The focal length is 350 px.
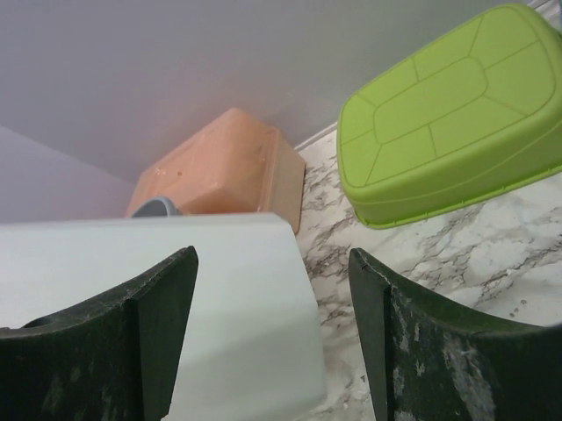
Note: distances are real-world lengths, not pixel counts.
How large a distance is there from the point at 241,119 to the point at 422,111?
318 millimetres

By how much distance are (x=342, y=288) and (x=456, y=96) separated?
331mm

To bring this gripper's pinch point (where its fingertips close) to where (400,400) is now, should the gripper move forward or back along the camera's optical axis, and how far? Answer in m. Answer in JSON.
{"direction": "back", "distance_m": 0.065}

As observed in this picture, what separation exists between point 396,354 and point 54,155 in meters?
0.971

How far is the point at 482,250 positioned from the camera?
17.13 inches

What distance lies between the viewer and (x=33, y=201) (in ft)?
2.509

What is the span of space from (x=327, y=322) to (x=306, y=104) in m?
0.439

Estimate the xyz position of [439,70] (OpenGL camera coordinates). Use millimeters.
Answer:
(230, 211, -504)

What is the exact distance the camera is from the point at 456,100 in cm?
46.1

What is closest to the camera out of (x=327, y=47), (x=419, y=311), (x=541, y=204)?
(x=419, y=311)

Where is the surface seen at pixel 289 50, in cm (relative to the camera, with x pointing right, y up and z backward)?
(1.0, 29.6, -62.3)

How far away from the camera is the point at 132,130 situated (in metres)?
0.793

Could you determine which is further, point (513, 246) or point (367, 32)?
point (367, 32)

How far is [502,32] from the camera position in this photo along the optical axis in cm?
45.4

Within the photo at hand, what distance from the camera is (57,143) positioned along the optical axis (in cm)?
83.2

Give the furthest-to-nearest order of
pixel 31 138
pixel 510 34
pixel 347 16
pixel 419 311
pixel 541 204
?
pixel 31 138 → pixel 347 16 → pixel 510 34 → pixel 541 204 → pixel 419 311

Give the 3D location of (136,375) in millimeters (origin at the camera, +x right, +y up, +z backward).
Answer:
(-40, -44, -92)

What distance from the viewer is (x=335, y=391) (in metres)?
0.498

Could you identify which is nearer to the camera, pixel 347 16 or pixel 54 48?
pixel 347 16

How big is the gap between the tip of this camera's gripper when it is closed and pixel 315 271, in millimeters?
483

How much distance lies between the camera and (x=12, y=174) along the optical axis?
75.5 centimetres

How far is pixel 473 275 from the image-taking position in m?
0.430

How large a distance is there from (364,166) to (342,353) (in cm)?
28.5

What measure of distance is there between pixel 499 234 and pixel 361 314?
0.389 metres

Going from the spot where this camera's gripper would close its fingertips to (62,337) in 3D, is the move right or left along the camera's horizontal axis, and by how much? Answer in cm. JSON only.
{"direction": "left", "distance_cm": 3.5}

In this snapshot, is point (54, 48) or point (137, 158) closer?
point (54, 48)

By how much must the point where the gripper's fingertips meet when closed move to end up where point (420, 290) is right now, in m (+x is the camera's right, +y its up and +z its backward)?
(0.043, -0.002, 0.054)
